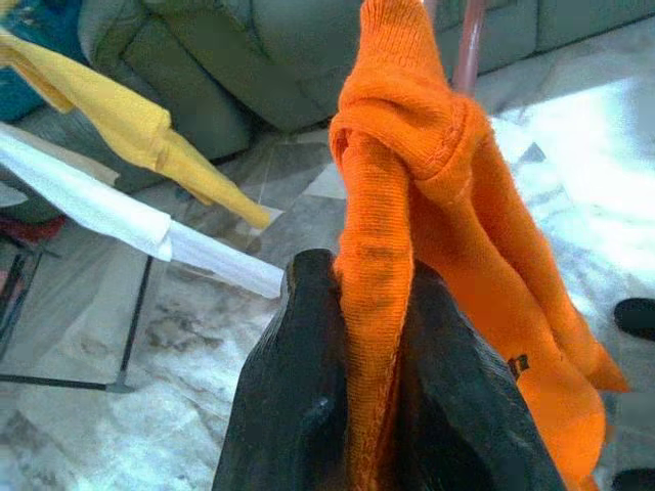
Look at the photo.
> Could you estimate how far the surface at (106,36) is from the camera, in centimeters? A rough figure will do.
~89 cm
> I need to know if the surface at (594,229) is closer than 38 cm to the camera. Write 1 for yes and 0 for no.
0
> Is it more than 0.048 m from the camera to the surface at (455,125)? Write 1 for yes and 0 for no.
1
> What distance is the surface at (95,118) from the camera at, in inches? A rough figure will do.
~25 in
